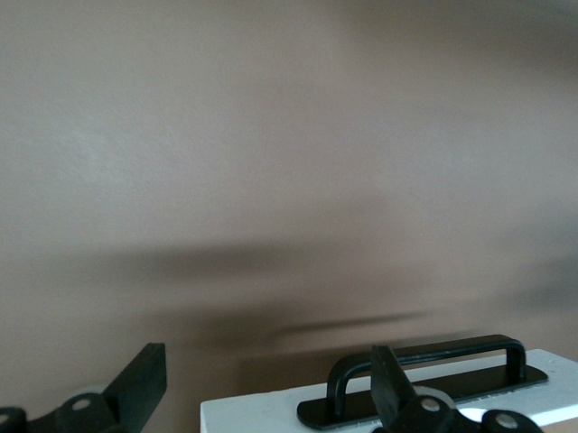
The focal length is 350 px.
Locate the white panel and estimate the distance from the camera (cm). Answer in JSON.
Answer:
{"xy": [261, 417], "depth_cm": 22.9}

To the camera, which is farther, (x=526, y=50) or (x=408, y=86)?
(x=526, y=50)

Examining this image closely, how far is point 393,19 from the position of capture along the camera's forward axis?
39.1cm

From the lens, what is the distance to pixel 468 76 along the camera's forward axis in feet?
1.43

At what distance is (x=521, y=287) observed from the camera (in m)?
0.50

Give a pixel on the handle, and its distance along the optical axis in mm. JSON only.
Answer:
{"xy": [452, 349], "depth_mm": 251}

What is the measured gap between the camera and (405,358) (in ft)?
0.78

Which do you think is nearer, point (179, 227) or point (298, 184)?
point (179, 227)

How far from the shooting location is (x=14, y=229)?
0.911 feet

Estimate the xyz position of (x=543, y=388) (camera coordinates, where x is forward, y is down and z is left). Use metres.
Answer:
(0.266, 0.129, -0.193)

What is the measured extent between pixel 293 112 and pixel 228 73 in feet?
0.24

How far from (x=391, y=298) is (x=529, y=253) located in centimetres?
24.3

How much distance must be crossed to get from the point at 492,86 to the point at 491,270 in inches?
9.66

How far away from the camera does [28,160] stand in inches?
10.95

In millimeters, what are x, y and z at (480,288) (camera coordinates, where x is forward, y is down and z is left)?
(472, 92, -255)

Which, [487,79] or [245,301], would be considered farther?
[487,79]

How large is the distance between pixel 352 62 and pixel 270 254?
0.23m

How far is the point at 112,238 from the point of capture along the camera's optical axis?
0.30 metres

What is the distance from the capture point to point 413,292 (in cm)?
43.1
